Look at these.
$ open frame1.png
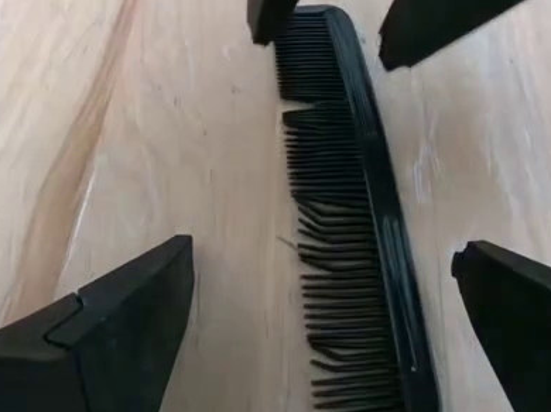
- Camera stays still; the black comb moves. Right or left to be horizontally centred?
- left
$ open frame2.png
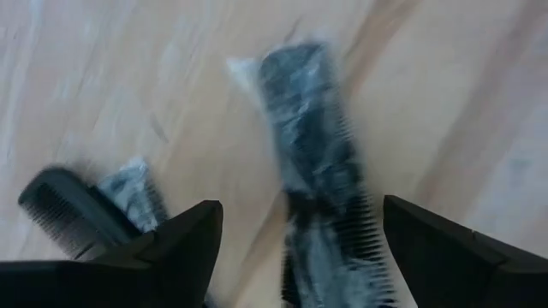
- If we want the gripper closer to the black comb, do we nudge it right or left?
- left
